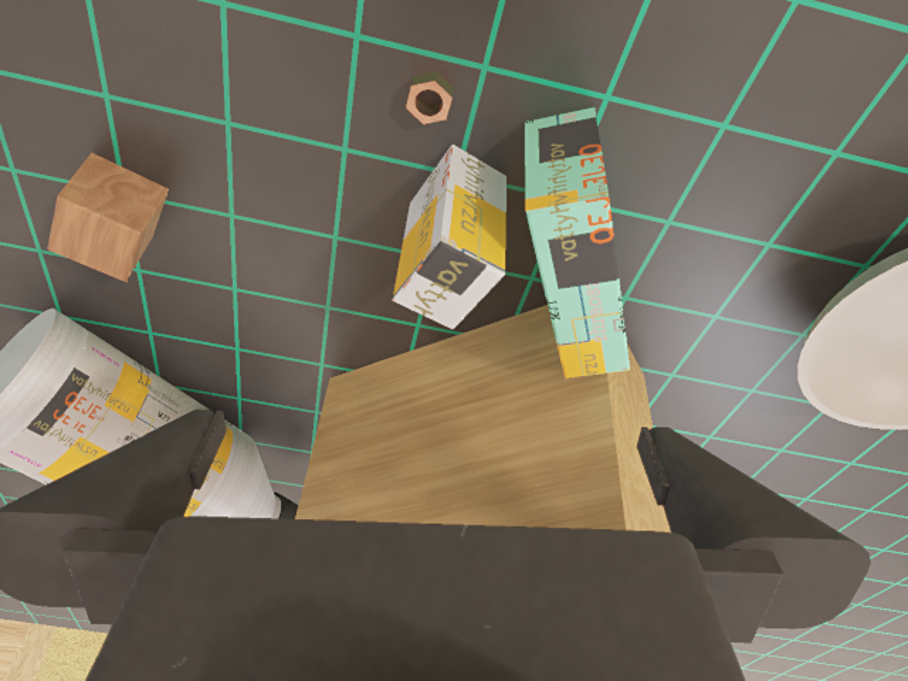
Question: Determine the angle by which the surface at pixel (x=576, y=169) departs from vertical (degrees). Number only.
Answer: 0

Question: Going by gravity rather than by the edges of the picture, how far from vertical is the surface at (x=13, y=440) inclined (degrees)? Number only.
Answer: 71

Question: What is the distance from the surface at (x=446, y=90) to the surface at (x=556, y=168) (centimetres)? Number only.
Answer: 4.3

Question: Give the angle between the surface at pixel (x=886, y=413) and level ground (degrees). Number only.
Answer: 62

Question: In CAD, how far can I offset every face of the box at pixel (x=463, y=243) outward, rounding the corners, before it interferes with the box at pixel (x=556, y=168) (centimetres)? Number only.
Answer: 1.0

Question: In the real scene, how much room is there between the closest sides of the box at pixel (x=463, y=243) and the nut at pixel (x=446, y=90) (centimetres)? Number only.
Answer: 1.2

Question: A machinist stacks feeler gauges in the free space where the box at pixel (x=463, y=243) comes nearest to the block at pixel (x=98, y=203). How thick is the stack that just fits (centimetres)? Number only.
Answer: 8.8

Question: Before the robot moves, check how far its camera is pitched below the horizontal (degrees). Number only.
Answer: 42

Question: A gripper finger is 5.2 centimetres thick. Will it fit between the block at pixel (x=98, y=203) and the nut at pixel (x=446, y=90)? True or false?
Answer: True

